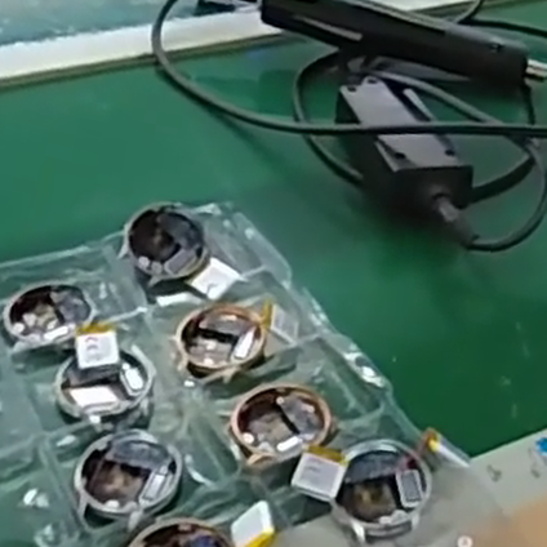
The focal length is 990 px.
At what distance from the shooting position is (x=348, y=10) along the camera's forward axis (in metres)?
0.71

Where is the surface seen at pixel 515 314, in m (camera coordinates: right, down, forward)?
(0.133, 0.022, 0.538)

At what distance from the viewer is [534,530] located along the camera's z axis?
404 mm

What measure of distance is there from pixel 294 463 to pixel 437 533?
6.7 cm

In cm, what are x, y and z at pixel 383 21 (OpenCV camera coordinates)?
(8.0, -18.3, 70.8)

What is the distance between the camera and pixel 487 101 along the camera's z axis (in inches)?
28.46

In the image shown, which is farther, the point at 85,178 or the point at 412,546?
the point at 85,178

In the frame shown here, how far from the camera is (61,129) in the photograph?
2.189 feet

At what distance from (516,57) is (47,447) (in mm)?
447

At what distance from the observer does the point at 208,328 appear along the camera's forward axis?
1.663 feet

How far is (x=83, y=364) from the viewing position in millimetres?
481

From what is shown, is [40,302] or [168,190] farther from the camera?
[168,190]

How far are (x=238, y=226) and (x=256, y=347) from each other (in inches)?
3.52

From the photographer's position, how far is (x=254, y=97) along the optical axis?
729mm

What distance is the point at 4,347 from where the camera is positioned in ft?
1.60

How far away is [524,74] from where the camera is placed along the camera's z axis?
2.322ft

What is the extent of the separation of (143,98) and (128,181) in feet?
0.24

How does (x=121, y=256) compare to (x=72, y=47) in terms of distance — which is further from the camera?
(x=72, y=47)

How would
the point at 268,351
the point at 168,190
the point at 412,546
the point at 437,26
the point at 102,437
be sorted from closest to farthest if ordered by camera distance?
1. the point at 412,546
2. the point at 102,437
3. the point at 268,351
4. the point at 168,190
5. the point at 437,26

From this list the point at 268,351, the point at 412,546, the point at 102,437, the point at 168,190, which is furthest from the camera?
the point at 168,190

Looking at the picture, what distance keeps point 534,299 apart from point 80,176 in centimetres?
29.7

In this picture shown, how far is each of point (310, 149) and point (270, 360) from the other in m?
0.21

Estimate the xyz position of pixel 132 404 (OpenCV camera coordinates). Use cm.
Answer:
(-6.5, 6.1, 46.7)
